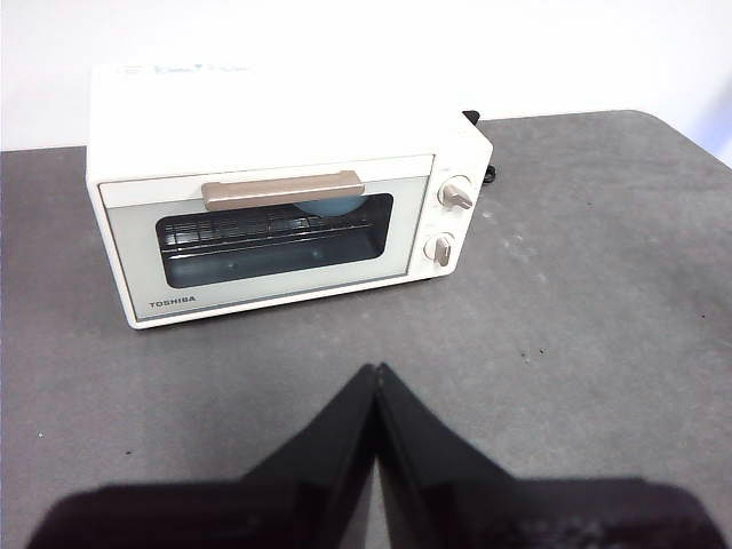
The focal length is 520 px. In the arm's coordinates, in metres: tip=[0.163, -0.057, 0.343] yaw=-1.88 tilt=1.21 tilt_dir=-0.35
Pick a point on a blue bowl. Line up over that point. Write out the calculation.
Blue bowl: at (334, 206)
Going straight down, the gripper lands: below the image
Error right in the image ~ -0.020 m
Error up in the image ~ 0.346 m
Image right, in the arm's axes = (cos(yaw), sin(yaw)) = (cos(-1.88), sin(-1.88)) = (-0.304, -0.953)
Image up, in the arm's axes = (-sin(yaw), cos(yaw)) = (0.953, -0.304)
Move = error right * image right + error up * image up = -0.020 * (-0.304, -0.953) + 0.346 * (0.953, -0.304) = (0.336, -0.086) m
Target = tip + move = (0.163, -0.057) + (0.336, -0.086) = (0.499, -0.143) m
Length of the move = sqrt(0.336**2 + (-0.086)**2) = 0.347 m
Lined up to begin with (within 0.02 m)? 0.347 >= 0.02, so no
